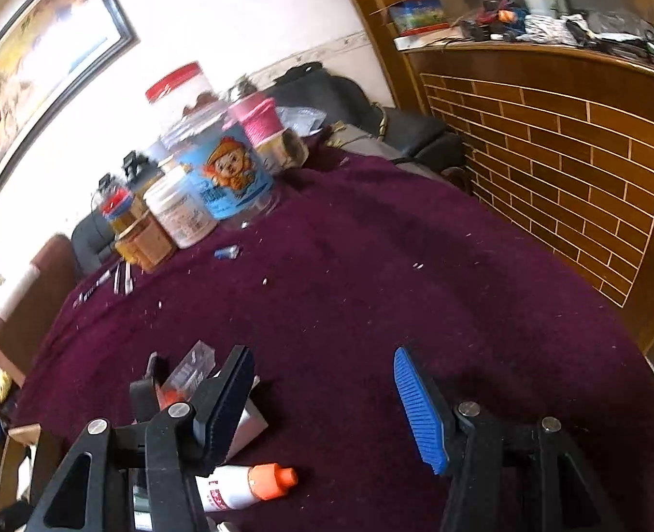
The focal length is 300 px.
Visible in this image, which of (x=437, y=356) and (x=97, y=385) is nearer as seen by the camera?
(x=437, y=356)

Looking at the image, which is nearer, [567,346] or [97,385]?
[567,346]

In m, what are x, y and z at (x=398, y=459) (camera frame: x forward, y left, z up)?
(0.124, -0.037, -0.097)

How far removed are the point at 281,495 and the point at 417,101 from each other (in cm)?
149.5

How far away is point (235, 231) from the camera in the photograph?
1.255 feet

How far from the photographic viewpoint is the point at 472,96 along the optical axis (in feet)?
2.41

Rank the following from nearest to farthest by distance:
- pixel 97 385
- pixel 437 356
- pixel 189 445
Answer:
pixel 189 445 → pixel 437 356 → pixel 97 385

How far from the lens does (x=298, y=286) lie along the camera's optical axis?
254 mm

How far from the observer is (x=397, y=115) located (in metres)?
1.10

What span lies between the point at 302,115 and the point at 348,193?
0.96m

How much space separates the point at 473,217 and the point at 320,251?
138 millimetres

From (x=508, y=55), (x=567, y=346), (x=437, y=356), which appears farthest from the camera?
(x=508, y=55)

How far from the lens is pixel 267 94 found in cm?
131.5

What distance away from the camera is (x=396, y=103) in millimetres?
1353

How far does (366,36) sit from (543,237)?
142.6cm

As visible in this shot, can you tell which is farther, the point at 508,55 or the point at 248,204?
the point at 508,55

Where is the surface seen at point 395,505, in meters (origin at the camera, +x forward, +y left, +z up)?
(0.106, -0.034, -0.115)

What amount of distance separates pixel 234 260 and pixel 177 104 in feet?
0.69

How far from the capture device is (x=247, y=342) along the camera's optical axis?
0.23m

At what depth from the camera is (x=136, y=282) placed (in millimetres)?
422

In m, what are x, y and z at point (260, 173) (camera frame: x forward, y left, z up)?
(0.368, 0.086, 0.121)

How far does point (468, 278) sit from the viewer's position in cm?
17.6

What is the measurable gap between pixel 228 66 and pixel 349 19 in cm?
73.2
